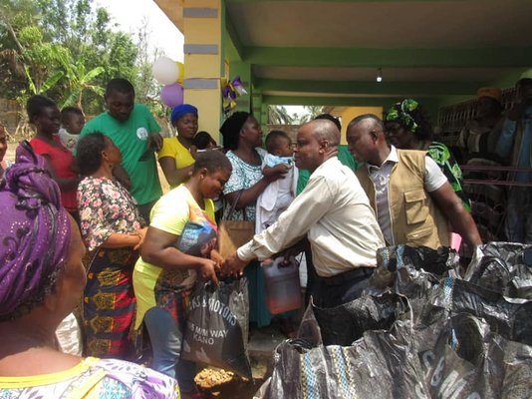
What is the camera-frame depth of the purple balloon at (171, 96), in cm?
524.6
